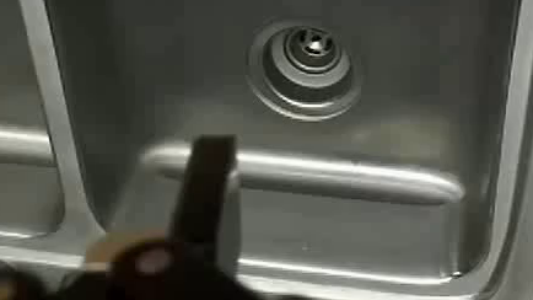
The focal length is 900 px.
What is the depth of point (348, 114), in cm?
86.4
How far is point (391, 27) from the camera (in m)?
0.80
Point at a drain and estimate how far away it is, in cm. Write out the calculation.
Position in the image: (305, 76)
Endpoints: (248, 71), (359, 71)
Size in pixels = 359 - 248 = 111 px
Real size ≈ 10.5 cm
Distance from the camera = focal length · real size / size in pixels = 900 · 10.5 / 111 = 85.1 cm
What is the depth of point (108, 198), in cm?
84.4
